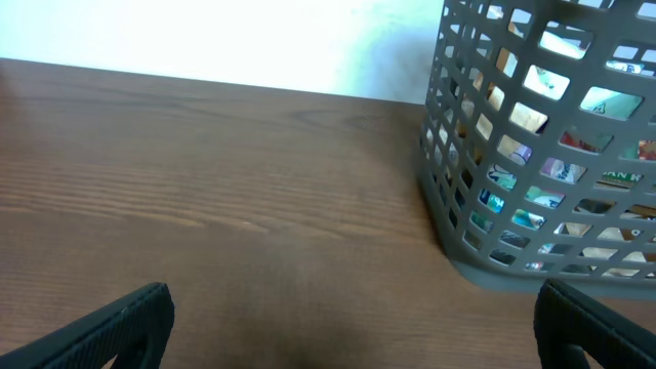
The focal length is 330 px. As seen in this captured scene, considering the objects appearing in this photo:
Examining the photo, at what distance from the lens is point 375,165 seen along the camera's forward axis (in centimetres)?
44.4

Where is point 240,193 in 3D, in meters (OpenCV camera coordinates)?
(-0.099, 0.009, 0.368)

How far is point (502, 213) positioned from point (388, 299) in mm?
116

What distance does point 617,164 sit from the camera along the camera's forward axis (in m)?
0.191

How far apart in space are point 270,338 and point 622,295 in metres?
0.319

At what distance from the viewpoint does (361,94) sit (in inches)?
24.28

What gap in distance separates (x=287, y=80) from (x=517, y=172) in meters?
0.468

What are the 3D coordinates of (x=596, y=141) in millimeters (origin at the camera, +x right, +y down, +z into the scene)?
(155, -25, 192)

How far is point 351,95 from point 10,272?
1.699 ft

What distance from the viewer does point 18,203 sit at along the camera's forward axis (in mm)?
318

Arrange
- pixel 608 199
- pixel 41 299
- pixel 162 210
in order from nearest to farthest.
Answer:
1. pixel 608 199
2. pixel 41 299
3. pixel 162 210

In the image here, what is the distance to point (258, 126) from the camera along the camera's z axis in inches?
19.25

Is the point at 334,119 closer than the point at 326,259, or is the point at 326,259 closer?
the point at 326,259

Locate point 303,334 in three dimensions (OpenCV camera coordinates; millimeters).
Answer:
(-20, 112, 249)

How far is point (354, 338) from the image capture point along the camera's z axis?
252 millimetres

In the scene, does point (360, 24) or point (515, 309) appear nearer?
point (515, 309)

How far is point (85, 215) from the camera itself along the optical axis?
316 millimetres

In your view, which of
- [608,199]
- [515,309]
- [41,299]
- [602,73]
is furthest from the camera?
[515,309]

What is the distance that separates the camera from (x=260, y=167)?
0.411 m

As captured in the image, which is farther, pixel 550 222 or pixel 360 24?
pixel 360 24

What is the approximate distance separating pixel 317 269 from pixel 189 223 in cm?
13.3

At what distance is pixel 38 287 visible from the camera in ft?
0.832

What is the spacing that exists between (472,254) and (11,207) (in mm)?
426
